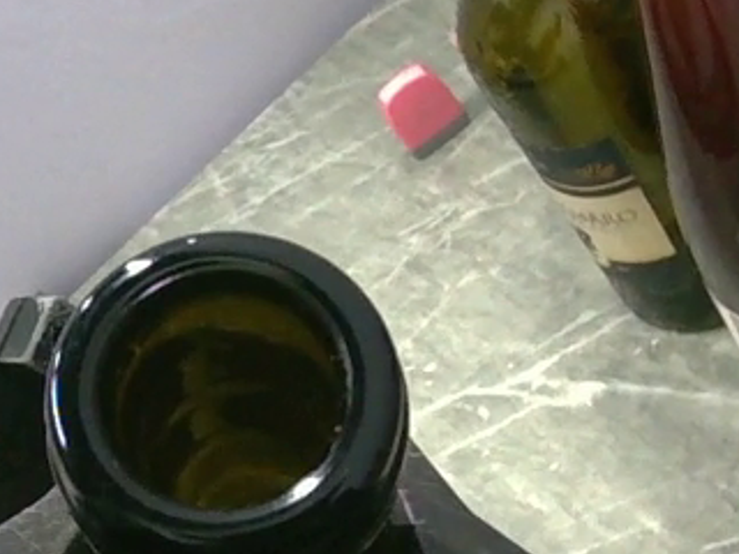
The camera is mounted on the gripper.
### Depth check: which is nearer the camera, the surface at column 77, row 518 or the surface at column 617, row 35? Answer in JSON.
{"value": "surface at column 77, row 518"}

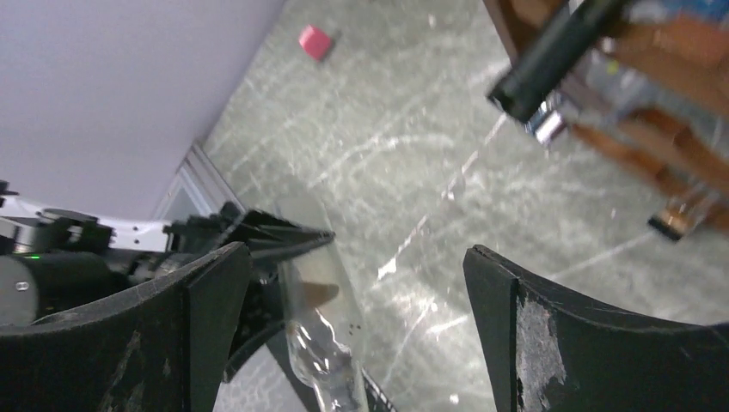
### Depth check: which is nearer the camera, the surface at column 82, row 204 or the surface at column 666, row 41? Answer in JSON.
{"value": "surface at column 666, row 41"}

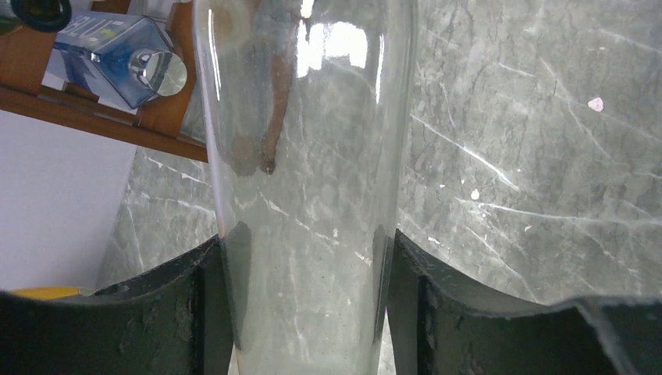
### Depth check: which is nearer the camera, the surface at column 70, row 244 or the surface at column 530, row 26? Answer in JSON.
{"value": "surface at column 530, row 26"}

